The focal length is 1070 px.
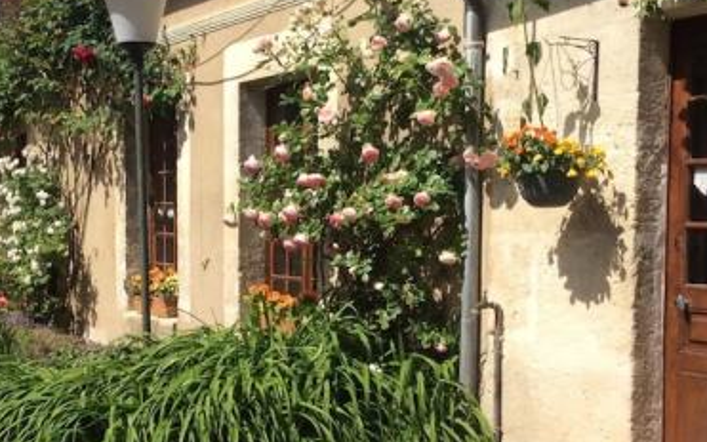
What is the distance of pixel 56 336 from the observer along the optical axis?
991 centimetres

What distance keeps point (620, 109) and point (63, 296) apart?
755 centimetres

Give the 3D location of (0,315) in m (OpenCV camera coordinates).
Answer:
(-2.52, 0.67, 7.60)

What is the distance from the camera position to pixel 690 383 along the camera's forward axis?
4.92 meters

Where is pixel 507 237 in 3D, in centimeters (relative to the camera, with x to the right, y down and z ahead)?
(81, 9, 567)

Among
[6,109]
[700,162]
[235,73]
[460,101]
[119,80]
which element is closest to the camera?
[700,162]

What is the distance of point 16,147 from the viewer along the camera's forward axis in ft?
40.9

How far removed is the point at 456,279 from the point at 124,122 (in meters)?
4.75

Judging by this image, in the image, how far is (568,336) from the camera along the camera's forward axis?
5.28 metres

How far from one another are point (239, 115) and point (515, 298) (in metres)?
3.26

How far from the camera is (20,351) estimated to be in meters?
7.03

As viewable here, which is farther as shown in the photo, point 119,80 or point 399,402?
point 119,80

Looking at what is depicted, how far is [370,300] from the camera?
630 cm

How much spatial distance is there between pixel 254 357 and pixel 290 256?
220 centimetres

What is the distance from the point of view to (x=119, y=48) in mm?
9451

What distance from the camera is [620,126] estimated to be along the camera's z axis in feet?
16.6

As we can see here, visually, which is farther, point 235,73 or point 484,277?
point 235,73

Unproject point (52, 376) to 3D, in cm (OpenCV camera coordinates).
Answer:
(-166, 86, 586)

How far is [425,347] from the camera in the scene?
19.8ft

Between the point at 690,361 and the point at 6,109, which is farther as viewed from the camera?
the point at 6,109

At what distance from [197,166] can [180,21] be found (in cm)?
131

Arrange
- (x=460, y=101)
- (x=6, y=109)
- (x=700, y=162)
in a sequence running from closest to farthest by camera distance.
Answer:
(x=700, y=162)
(x=460, y=101)
(x=6, y=109)

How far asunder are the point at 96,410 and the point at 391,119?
237cm
